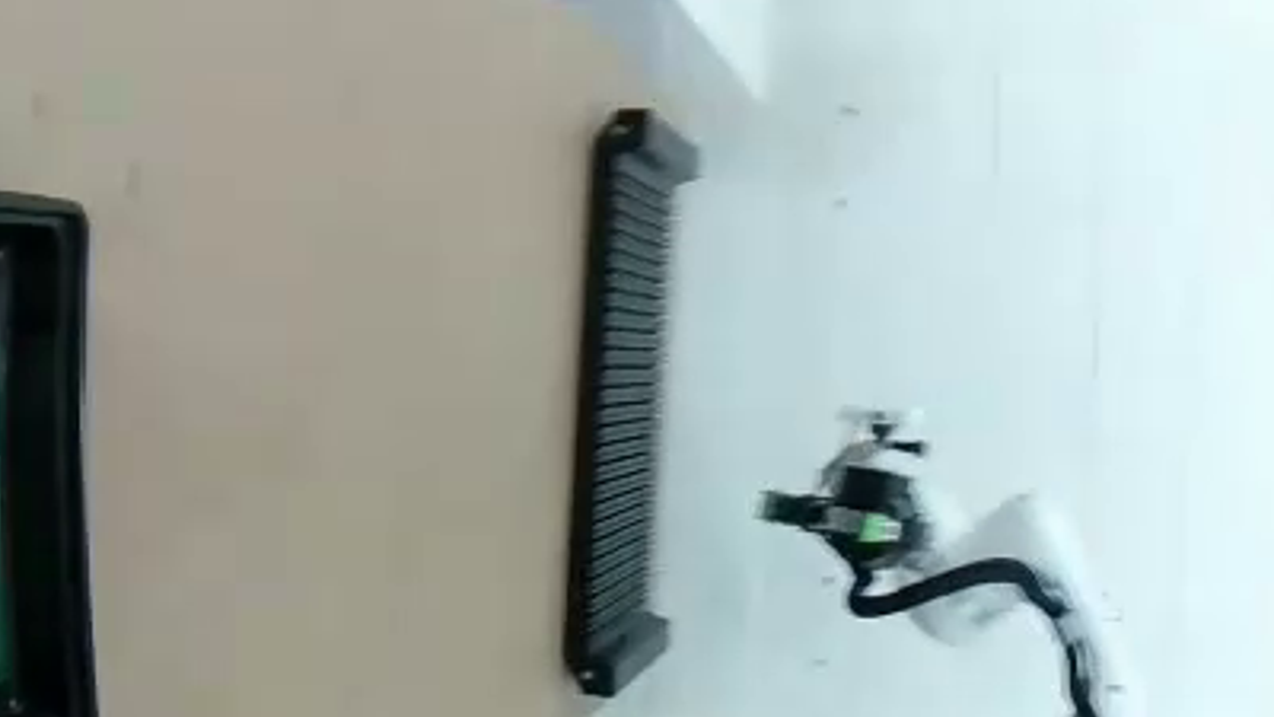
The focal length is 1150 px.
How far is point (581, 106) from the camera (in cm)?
86.2
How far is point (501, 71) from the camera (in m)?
0.716
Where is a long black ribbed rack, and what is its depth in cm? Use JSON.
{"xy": [644, 160], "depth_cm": 92.6}
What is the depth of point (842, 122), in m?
2.013
